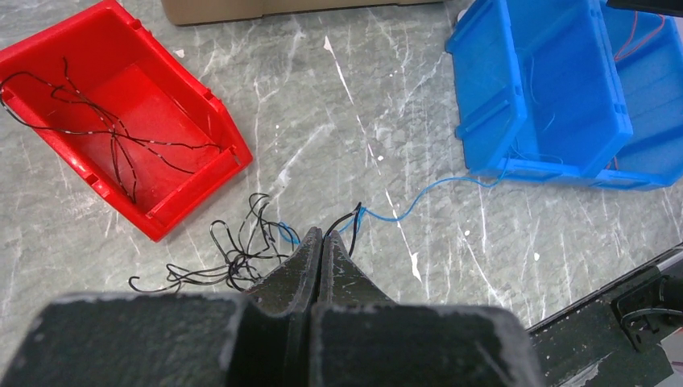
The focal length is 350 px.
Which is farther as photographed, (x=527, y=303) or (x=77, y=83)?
(x=527, y=303)

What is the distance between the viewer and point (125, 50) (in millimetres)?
343

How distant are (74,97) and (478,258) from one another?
0.473 metres

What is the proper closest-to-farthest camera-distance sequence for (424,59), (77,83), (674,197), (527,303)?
(77,83) < (527,303) < (424,59) < (674,197)

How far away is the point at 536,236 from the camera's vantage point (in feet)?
1.510

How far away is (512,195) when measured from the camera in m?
0.467

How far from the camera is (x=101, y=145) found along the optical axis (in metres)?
0.338

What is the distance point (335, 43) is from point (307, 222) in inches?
9.43

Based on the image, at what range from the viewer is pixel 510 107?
0.367 metres

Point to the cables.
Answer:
[242, 258]

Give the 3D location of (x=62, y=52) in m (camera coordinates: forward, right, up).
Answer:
(0.294, -0.238, 0.123)

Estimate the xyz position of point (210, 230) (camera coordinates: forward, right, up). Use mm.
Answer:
(349, -131, -35)

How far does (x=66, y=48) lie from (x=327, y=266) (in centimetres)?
33.6

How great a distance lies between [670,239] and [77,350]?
0.732 m

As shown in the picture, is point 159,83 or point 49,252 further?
point 159,83

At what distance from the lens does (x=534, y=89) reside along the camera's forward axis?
1.691 ft

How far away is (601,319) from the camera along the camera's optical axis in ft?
1.488

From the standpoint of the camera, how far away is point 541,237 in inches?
18.21
